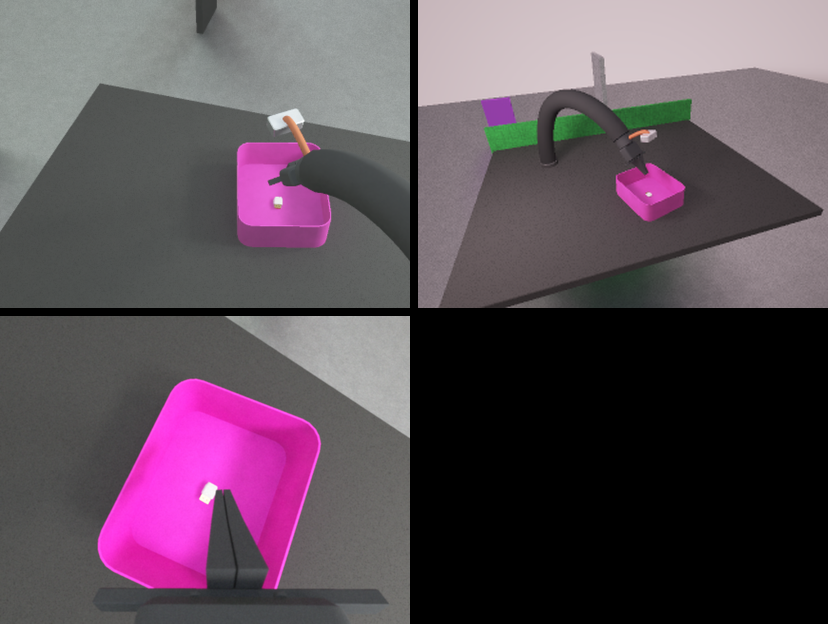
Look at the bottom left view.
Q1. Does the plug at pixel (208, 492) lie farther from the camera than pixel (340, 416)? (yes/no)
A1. No

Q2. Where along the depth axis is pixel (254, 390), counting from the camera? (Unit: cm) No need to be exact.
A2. Around 27 cm

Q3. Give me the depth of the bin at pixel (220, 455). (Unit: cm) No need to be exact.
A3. Around 24 cm

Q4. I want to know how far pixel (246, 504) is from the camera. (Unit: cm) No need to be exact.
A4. Around 23 cm

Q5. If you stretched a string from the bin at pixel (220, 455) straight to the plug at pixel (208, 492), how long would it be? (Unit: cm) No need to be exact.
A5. Around 6 cm

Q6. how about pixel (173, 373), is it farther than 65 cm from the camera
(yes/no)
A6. No

